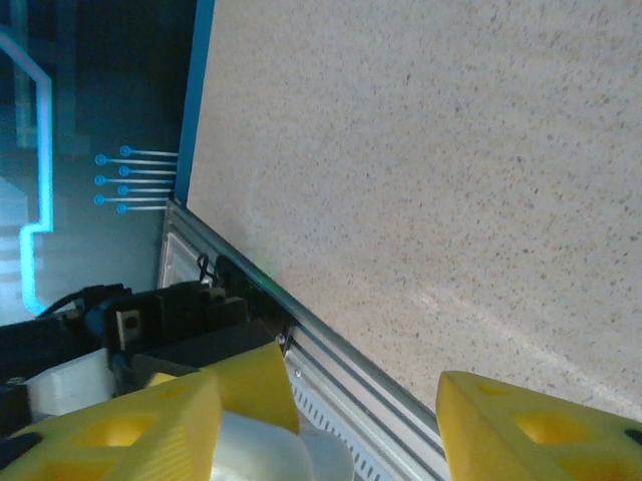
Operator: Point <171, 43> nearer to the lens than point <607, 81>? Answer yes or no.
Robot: No.
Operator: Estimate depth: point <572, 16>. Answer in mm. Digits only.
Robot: 282
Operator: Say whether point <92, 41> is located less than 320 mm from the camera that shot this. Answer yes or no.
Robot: No.
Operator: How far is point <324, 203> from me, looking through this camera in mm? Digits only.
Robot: 478
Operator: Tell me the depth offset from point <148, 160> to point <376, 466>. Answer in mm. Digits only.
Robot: -270
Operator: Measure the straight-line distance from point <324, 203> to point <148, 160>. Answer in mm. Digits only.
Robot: 423
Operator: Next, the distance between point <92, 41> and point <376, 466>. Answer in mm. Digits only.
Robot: 715
